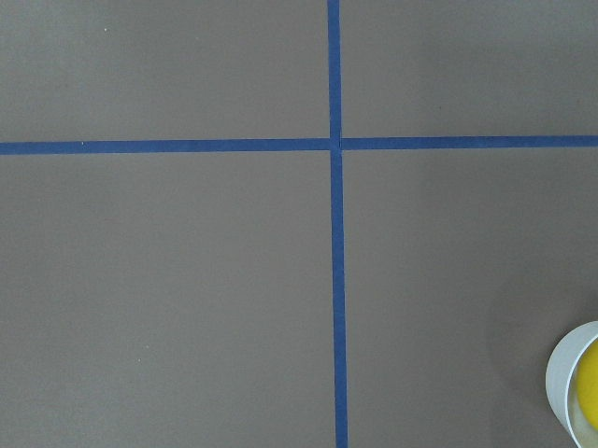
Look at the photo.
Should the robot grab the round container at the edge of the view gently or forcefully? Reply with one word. Gently
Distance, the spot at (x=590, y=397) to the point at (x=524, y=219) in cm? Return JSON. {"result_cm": 14.3}
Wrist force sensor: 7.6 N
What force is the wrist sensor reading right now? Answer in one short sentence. The wrist force sensor reads 7.6 N.
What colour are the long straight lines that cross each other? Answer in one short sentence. The crossing lines are blue.
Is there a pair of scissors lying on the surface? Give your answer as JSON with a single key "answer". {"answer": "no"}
